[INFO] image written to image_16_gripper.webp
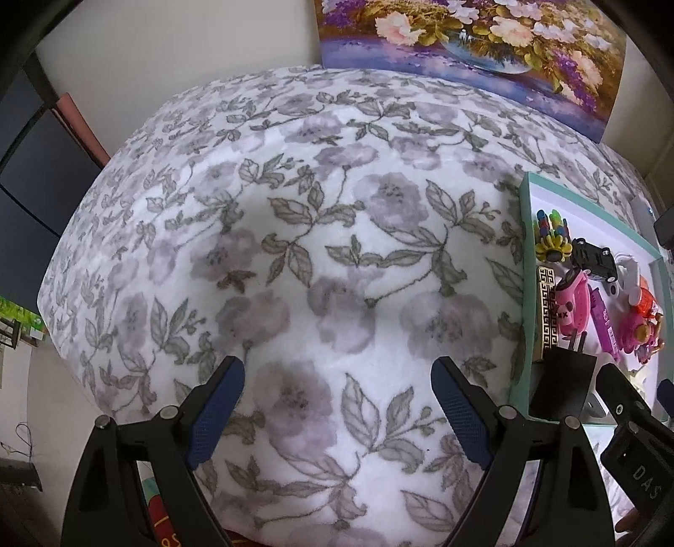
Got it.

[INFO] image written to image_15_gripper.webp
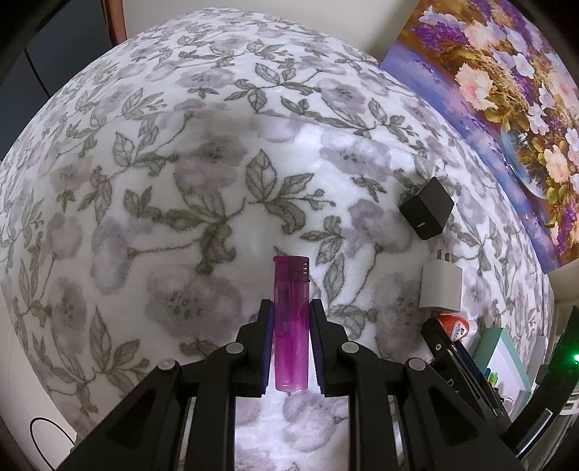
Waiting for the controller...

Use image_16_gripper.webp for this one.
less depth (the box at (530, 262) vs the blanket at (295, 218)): the box
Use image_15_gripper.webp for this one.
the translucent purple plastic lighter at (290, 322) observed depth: 11 centimetres
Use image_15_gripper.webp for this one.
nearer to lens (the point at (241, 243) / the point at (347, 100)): the point at (241, 243)
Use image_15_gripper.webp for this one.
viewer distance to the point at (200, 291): 15 centimetres
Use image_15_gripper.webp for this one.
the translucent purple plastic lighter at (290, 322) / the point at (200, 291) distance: 7 centimetres
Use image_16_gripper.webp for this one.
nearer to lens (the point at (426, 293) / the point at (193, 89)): the point at (426, 293)
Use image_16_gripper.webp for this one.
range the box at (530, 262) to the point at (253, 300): 23 centimetres
